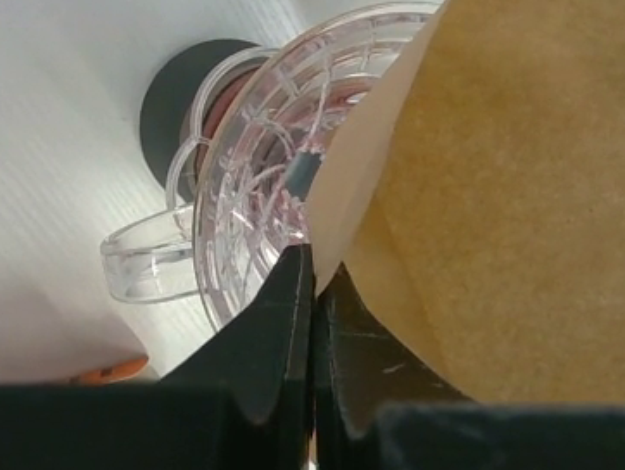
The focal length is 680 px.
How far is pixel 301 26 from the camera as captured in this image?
35.1cm

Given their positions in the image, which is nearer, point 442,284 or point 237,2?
point 442,284

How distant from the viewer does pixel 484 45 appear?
0.124m

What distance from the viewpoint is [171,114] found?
1.088 ft

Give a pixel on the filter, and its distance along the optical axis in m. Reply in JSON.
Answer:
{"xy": [575, 161], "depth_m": 0.141}

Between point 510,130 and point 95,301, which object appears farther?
point 95,301

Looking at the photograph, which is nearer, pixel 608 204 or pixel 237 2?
pixel 608 204

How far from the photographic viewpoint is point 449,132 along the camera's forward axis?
0.129 metres

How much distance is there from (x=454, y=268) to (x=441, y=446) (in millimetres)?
112

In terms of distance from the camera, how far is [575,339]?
0.462 feet

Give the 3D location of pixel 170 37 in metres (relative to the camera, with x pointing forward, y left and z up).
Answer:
(0.331, 0.071, 0.099)

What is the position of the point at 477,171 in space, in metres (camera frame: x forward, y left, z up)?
(0.134, -0.033, 0.013)

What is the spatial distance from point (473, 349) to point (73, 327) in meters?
0.262

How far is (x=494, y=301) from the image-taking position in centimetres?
14.3

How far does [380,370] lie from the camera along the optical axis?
83mm

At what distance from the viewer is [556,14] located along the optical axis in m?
0.125

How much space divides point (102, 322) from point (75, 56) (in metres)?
0.137

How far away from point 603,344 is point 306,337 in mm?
76
